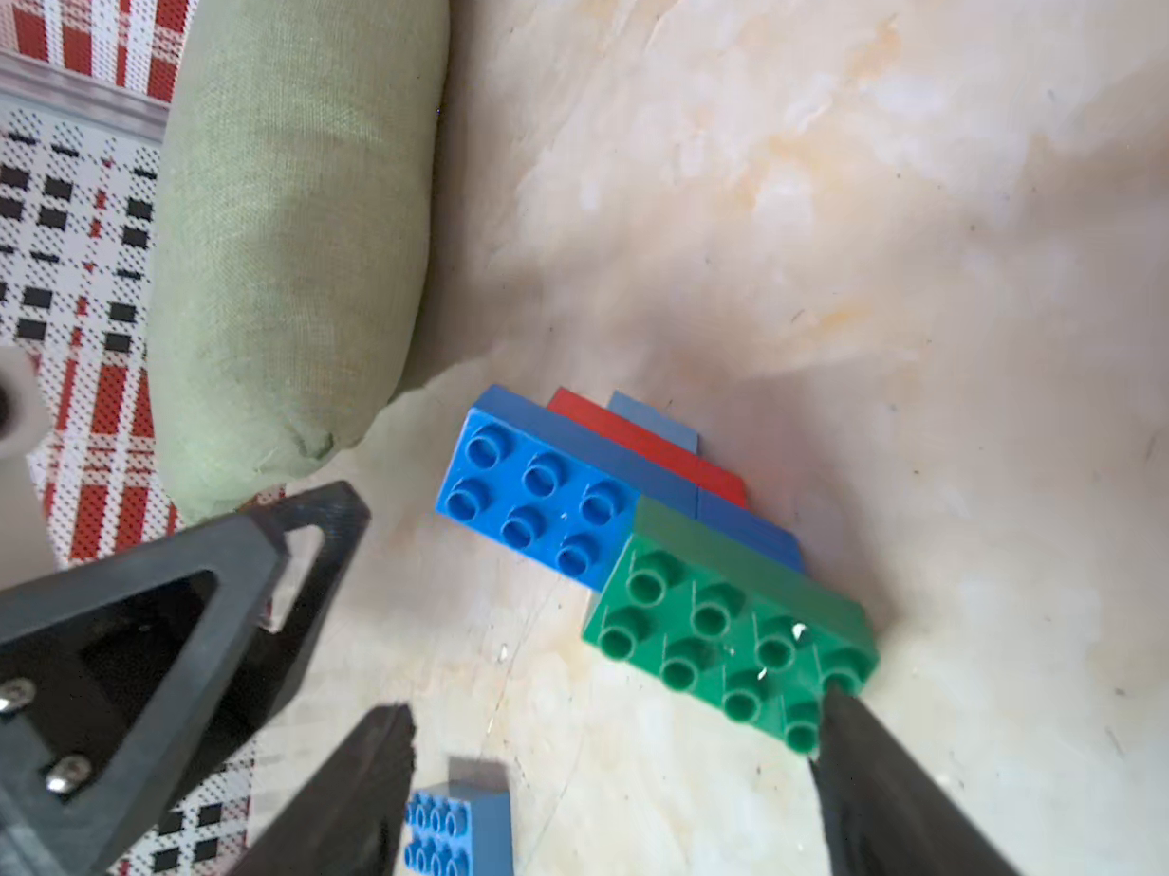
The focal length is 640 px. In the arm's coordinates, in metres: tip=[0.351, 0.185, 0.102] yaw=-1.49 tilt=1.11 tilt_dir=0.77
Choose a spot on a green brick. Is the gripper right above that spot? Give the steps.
Green brick: at (734, 638)
Spot straight below the gripper: (927, 700)
Gap right in the image ≈ -0.025 m
Gap up in the image ≈ 0.013 m
Image right, in the arm's axes = (cos(yaw), sin(yaw)) = (cos(-1.49), sin(-1.49)) = (0.081, -0.997)
Image up, in the arm's axes = (-sin(yaw), cos(yaw)) = (0.997, 0.081)
Move = gap right × image right + gap up × image up = -0.025 × (0.081, -0.997) + 0.013 × (0.997, 0.081) = (0.011, 0.026) m
Goal = tip + move = (0.351, 0.185) + (0.011, 0.026) = (0.362, 0.211) m
Length of the move = √(0.011² + 0.026²) = 0.028 m
Lined up (within 0.02 m)? 0.028 ≥ 0.02, so no
